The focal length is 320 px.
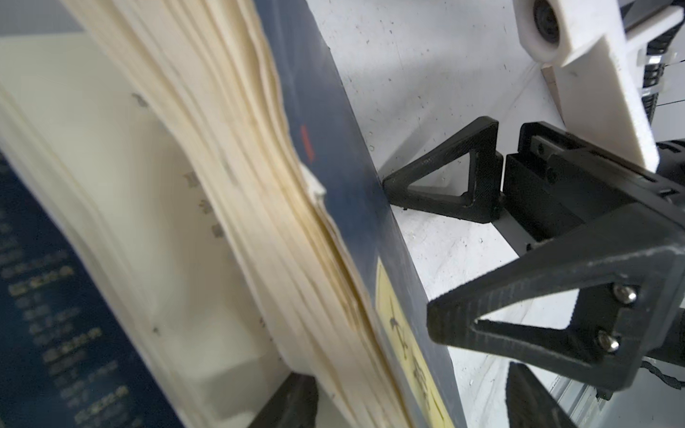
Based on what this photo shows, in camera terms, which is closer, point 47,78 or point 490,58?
point 47,78

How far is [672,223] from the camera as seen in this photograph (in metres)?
0.084

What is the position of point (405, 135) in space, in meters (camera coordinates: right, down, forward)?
(0.041, -0.047, 0.200)

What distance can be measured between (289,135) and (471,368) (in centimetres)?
23.4

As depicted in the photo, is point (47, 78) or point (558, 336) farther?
point (558, 336)

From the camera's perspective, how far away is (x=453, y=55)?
0.220 meters

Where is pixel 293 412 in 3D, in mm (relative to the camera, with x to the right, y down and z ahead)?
(-11, 45, 84)

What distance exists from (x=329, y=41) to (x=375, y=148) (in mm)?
60

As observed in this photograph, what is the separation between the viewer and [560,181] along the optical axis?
0.132 meters

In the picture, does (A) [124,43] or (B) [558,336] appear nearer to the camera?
(A) [124,43]

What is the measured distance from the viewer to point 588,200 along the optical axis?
11.9 centimetres

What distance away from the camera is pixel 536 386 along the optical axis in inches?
2.98

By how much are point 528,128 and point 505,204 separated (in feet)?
0.151

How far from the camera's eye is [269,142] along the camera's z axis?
6.9 centimetres

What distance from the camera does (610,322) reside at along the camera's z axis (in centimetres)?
9.9

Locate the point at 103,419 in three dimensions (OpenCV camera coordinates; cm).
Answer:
(-5.8, 4.8, 9.8)

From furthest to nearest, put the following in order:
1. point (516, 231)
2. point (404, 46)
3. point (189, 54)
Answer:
point (404, 46), point (516, 231), point (189, 54)

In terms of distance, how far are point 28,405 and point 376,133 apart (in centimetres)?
15.8

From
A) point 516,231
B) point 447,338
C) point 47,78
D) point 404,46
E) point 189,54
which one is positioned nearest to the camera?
point 189,54

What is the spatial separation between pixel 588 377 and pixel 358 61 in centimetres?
17.8

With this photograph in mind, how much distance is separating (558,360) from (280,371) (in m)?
0.100

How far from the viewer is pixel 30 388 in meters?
0.091

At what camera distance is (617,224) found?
9.3 centimetres
